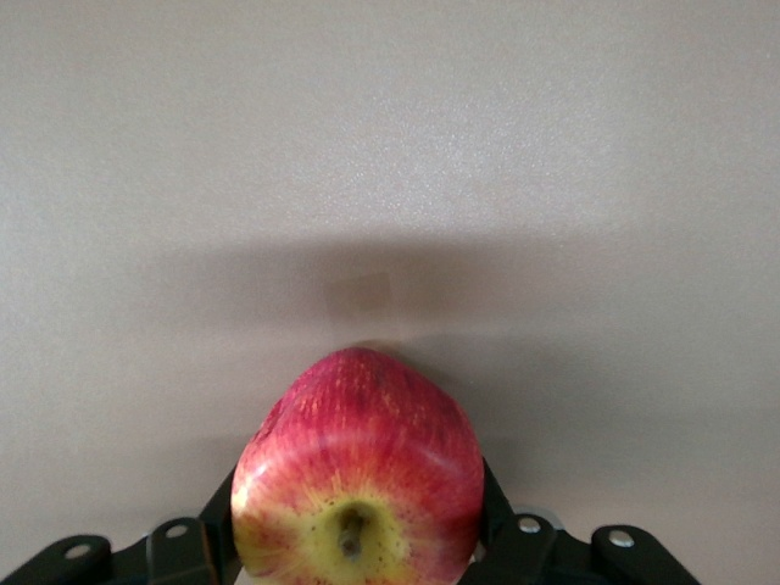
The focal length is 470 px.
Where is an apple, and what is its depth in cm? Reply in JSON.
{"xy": [358, 475], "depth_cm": 11.0}
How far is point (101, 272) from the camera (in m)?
0.166
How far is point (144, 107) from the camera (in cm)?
15.7
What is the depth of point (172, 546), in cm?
10.4
